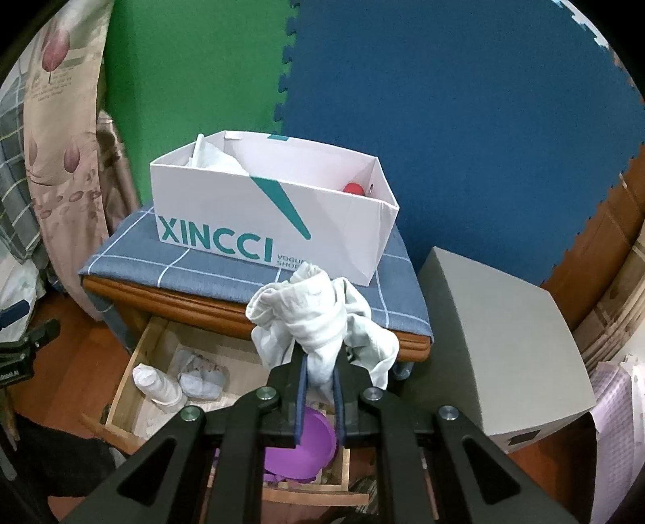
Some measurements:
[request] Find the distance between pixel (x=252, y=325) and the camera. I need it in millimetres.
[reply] 244 mm
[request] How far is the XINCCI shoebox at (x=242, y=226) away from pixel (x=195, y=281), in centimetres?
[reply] 8.0 cm
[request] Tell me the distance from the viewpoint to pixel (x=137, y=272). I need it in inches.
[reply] 9.0 in
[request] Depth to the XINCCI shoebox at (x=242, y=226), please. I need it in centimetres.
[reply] 26.3 cm
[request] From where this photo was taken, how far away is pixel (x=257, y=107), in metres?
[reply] 0.465 m
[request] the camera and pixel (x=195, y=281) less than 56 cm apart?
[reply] yes
